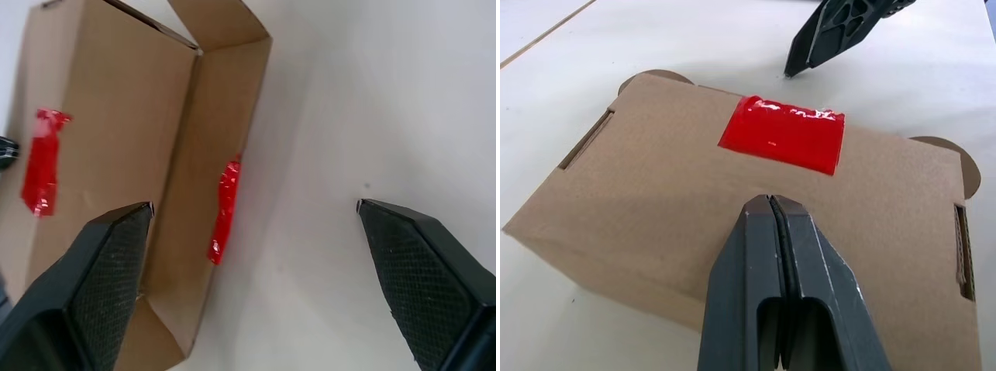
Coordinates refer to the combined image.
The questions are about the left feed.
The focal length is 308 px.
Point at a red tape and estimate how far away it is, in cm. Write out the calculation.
Position in the image: (224, 207)
Opposite edges: (216, 265), (232, 161)
Size in the image = √((232 − 216)² + (265 − 161)²) = 105 px
Real size ≈ 4.6 cm
Distance from the camera = focal length × real size ÷ size in the image = 308 × 4.6 ÷ 105 = 13.5 cm
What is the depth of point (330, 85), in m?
0.12
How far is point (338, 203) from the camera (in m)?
0.12
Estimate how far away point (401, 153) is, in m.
0.10
